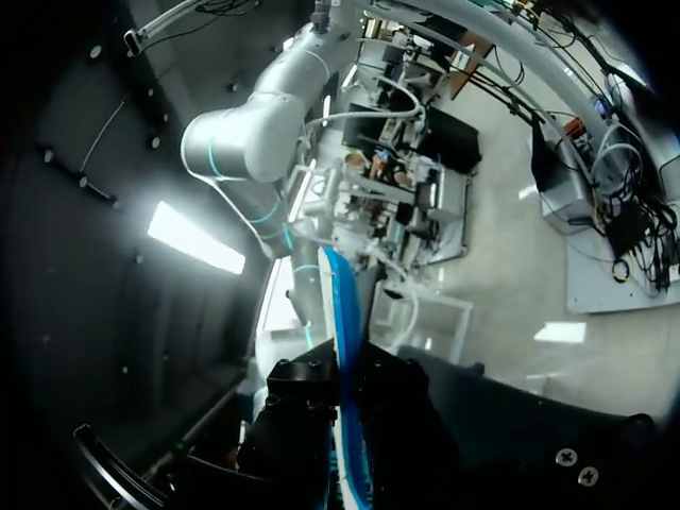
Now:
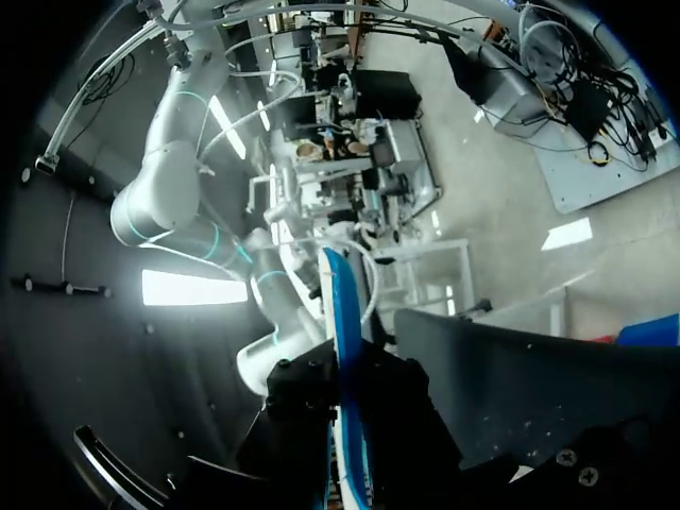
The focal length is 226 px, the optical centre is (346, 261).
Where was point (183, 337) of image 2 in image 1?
[166, 282]
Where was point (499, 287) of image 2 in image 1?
[488, 357]
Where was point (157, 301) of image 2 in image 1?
[159, 236]
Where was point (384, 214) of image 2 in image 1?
[400, 249]
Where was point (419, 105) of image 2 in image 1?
[476, 165]
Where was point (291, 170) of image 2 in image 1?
[339, 174]
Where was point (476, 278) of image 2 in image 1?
[468, 341]
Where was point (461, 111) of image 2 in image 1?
[514, 186]
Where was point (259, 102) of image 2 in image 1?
[328, 97]
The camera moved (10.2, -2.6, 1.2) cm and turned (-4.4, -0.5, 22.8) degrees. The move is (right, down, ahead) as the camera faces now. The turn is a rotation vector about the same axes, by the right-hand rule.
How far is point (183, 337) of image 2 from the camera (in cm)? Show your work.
In image 1: (166, 282)
Lens distortion: too large to triangulate
Estimated depth: about 237.2 cm
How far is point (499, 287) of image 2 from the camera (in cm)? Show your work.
In image 1: (488, 357)
Lens distortion: too large to triangulate
Estimated depth: about 103.9 cm
